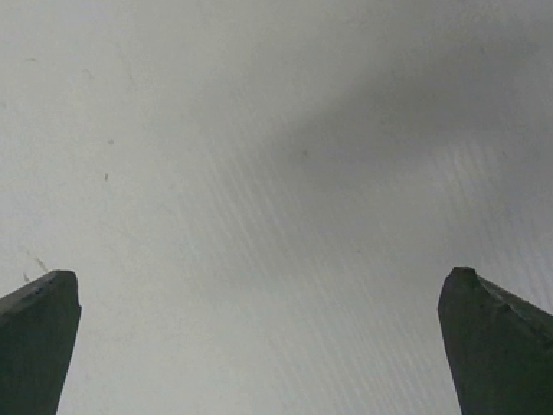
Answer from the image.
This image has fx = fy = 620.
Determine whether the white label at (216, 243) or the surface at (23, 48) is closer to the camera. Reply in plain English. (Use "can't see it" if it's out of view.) can't see it
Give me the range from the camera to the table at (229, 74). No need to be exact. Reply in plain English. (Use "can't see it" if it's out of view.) Close to 9 inches.
